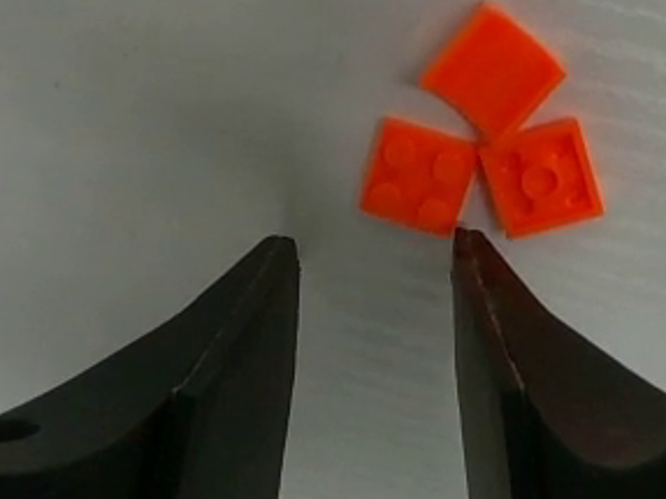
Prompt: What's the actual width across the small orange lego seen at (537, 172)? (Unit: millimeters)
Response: 16 mm

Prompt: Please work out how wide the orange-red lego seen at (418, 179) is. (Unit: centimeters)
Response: 1.6 cm

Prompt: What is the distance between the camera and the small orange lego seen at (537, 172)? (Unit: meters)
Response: 0.144 m

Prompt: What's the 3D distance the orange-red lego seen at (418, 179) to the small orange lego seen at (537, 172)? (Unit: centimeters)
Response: 1.9 cm

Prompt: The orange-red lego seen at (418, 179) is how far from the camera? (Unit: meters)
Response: 0.148 m

